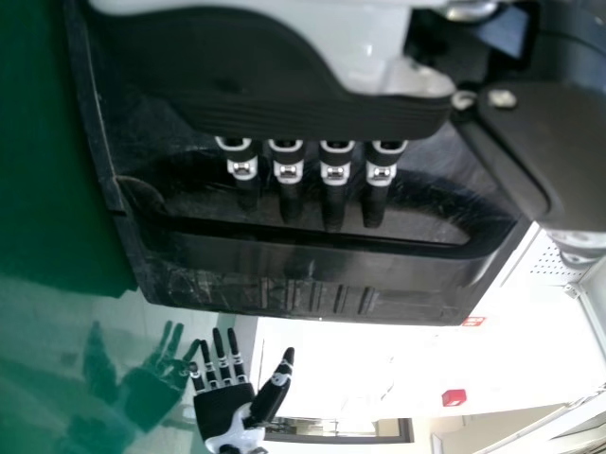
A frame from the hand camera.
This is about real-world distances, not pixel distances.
Point (396,226) and point (426,312) are 0.089 m apart.
In camera coordinates, point (109,139) has a depth of 0.157 m.
The nearer to the camera, of point (216,323) and point (426,312), is point (426,312).
Point (105,174) is at a depth of 0.171 m.
